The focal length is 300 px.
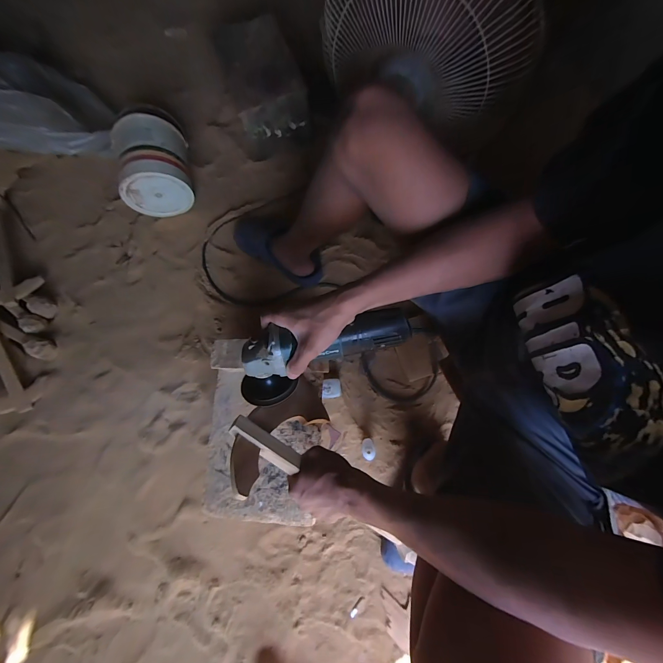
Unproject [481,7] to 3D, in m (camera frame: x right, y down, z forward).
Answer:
(0.188, -0.406, 0.375)

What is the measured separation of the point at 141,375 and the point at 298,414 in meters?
0.504

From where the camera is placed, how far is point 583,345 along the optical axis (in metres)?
0.249

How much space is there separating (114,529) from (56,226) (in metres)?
0.850

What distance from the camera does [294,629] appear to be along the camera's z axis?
0.595 metres

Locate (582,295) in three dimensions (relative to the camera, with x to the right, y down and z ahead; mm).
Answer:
(213, -31, 255)

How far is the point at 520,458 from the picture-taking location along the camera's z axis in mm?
379

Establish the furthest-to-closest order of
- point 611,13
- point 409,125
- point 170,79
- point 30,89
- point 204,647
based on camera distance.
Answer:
point 170,79, point 30,89, point 204,647, point 611,13, point 409,125

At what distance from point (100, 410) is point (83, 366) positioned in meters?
0.131

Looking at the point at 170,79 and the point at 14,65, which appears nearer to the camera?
the point at 14,65

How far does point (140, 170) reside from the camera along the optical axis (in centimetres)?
73.6

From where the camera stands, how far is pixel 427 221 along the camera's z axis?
1.299 feet

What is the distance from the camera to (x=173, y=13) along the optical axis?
119.6 centimetres

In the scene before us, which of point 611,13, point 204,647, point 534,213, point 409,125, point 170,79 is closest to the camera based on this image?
point 534,213

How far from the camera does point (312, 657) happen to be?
1.931 feet

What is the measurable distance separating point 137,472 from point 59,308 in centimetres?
49.3

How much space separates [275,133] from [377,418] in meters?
0.837

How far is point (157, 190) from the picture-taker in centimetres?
79.1

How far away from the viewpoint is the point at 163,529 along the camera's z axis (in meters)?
0.663

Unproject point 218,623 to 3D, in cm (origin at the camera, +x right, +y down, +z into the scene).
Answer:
(-22.8, 59.0, 60.6)

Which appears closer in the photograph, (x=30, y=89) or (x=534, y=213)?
(x=534, y=213)

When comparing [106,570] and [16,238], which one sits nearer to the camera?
[106,570]

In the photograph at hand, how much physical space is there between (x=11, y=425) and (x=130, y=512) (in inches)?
14.57
